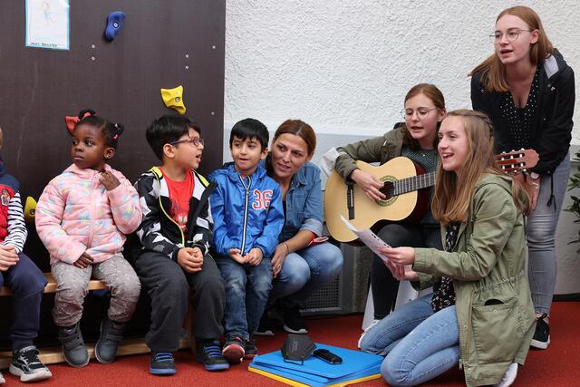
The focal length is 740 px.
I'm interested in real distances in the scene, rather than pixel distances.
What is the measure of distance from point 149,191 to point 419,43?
6.40 ft

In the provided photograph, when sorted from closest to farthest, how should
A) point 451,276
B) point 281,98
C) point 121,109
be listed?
1. point 451,276
2. point 121,109
3. point 281,98

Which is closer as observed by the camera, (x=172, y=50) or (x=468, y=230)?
(x=468, y=230)

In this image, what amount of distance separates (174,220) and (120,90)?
62 cm

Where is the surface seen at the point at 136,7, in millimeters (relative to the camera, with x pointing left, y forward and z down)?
(638, 3070, -772)

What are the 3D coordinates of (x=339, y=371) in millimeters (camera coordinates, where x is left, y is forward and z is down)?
(-171, 2564, 616)

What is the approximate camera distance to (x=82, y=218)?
2.76 m

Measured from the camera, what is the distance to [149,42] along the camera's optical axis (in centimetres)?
311

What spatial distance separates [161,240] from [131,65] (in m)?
0.78

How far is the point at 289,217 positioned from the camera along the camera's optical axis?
3.24 m

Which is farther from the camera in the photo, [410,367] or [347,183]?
[347,183]

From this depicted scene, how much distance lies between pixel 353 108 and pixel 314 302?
1.05 metres

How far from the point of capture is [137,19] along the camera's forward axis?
3.08 metres

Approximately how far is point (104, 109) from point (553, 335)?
2.20 metres

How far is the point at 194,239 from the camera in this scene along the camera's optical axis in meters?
2.87

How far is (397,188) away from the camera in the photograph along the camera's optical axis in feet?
10.6

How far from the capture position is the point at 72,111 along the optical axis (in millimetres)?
2973

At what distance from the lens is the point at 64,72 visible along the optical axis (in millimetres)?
2951

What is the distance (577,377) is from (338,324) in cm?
119

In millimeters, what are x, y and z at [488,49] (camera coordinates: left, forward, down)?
(-1158, 4301, -839)

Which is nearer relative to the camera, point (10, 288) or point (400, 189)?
point (10, 288)

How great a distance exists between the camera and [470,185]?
8.29 feet

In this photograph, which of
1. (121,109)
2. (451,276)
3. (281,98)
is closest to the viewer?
(451,276)
